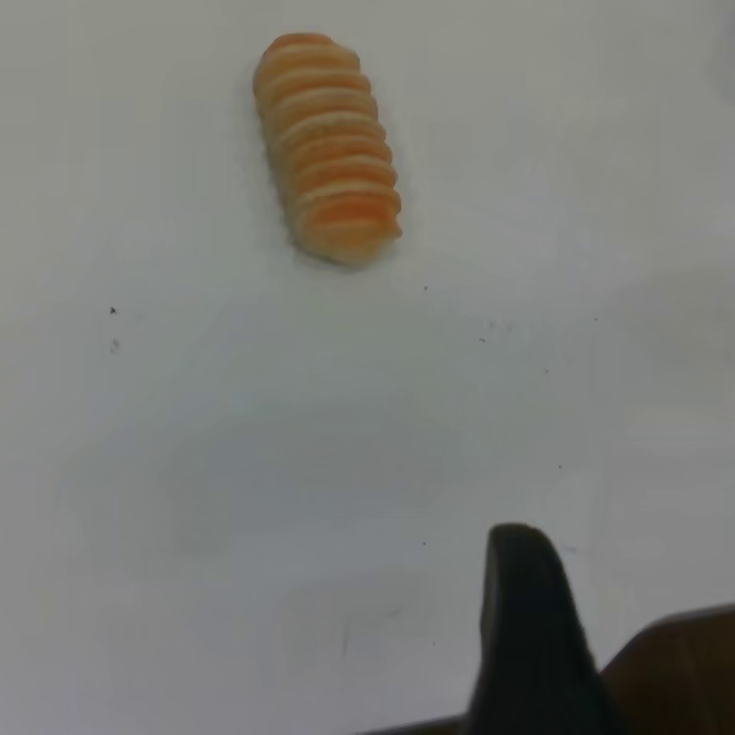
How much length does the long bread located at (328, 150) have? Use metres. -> It comes to about 0.126 metres.
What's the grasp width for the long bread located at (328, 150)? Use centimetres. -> I'd put it at 6.1 centimetres.
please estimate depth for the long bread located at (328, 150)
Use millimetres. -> I'd estimate 456 millimetres.
